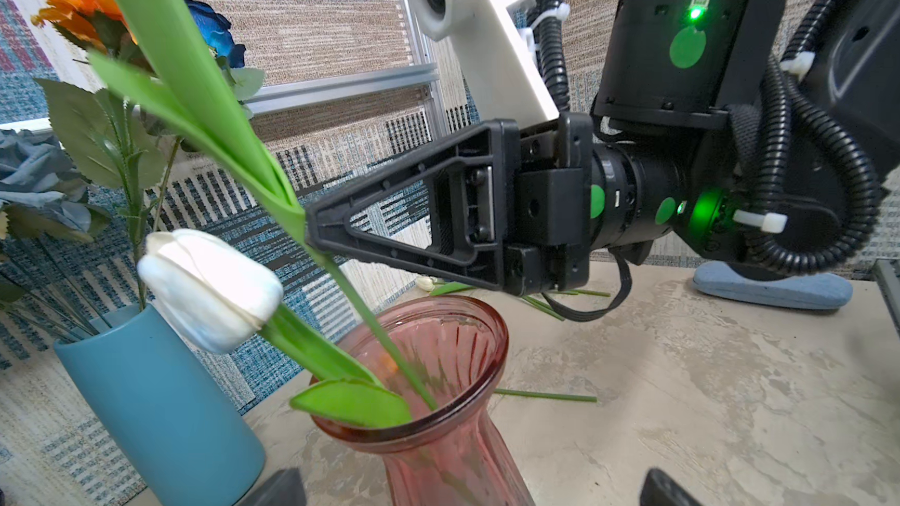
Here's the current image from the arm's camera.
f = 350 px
Prompt: Does the blue vase lie within pixel columns 0 to width / 2?
Response: yes

Prompt: Which side of the frame should the arm head for if it wants to avoid the blue vase: left or right?
Response: right

